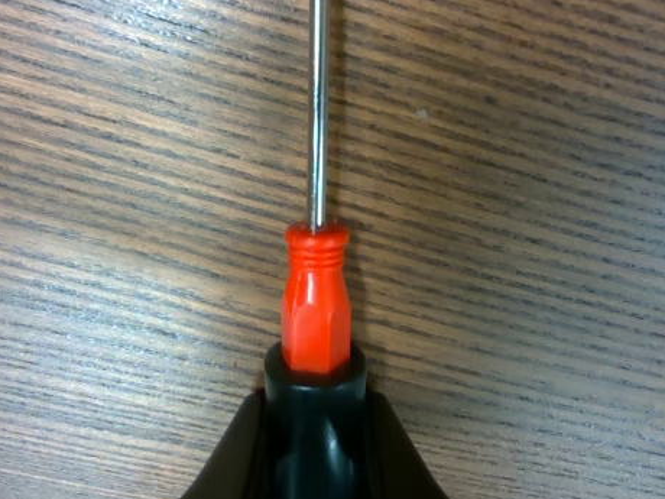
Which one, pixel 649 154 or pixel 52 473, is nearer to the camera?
pixel 649 154

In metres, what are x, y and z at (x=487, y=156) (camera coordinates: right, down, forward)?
(0.027, -0.016, 0.081)

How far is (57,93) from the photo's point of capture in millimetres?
77

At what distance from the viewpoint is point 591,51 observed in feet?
0.247

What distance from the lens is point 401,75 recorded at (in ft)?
0.251

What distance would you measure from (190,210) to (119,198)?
13mm

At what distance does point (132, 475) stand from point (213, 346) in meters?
0.041

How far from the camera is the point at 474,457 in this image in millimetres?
104

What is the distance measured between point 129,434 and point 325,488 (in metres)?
0.049

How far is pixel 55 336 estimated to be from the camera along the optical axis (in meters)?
0.093

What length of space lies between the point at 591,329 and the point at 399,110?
57mm

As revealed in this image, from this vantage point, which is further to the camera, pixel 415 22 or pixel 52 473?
pixel 52 473

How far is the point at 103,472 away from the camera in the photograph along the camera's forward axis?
0.106 metres

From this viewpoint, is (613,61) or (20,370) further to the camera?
(20,370)

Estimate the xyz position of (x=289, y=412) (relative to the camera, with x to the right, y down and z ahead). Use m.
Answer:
(-0.007, 0.028, 0.079)

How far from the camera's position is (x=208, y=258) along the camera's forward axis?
8.8 cm

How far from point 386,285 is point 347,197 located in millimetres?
19

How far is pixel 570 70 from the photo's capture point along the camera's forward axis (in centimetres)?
7.6

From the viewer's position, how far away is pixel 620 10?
73mm

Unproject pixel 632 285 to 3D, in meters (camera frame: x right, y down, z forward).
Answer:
(0.057, 0.007, 0.089)

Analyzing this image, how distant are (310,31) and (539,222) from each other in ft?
0.169
